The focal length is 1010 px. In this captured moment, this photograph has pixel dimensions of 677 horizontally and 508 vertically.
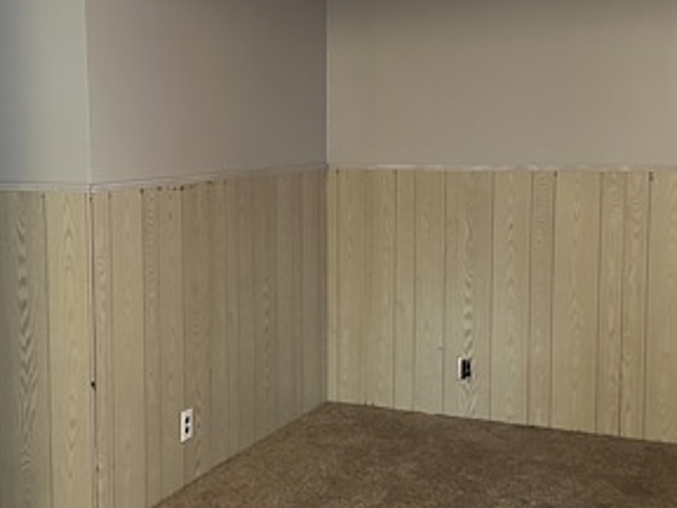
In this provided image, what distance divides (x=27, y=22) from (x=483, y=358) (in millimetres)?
2416

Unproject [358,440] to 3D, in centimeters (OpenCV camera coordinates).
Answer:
(8, 76, 417)

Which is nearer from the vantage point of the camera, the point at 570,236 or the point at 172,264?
the point at 172,264

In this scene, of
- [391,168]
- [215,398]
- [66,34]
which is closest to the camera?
[66,34]

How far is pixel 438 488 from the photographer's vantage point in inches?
144

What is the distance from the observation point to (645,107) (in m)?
4.13

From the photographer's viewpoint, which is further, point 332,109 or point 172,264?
point 332,109

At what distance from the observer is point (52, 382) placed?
123 inches

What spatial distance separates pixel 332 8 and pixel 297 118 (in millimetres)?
598

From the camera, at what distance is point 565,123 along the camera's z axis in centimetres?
425

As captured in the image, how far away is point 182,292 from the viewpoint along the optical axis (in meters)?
3.52

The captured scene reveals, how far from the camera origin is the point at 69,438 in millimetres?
3120

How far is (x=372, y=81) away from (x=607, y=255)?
1.28m

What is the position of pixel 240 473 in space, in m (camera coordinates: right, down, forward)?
(-0.36, 0.81, 3.74)

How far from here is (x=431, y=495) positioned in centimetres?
358

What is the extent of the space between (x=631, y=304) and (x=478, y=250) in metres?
0.66

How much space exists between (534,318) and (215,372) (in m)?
1.42

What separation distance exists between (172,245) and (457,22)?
1.73 metres

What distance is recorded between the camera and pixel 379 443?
163 inches

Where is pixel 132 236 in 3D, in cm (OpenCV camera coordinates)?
(-66, -6, 322)

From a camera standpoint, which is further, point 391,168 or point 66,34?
point 391,168

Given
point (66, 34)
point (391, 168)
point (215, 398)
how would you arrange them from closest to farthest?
1. point (66, 34)
2. point (215, 398)
3. point (391, 168)

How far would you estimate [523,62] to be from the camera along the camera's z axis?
430 centimetres
